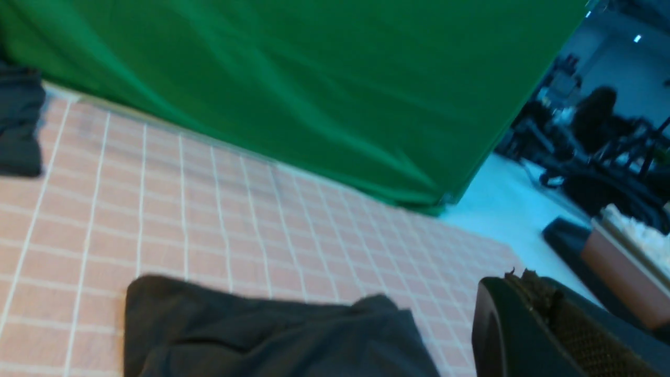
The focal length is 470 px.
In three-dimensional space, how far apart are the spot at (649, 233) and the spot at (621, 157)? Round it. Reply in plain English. The spot at (649, 233) and the spot at (621, 157) sit about 83 centimetres from each other.
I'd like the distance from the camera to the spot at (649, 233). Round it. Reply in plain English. The distance from the camera to the spot at (649, 233) is 116 centimetres.
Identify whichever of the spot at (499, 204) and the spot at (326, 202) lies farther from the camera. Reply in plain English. From the camera's viewpoint, the farther of the spot at (499, 204) and the spot at (326, 202) is the spot at (499, 204).
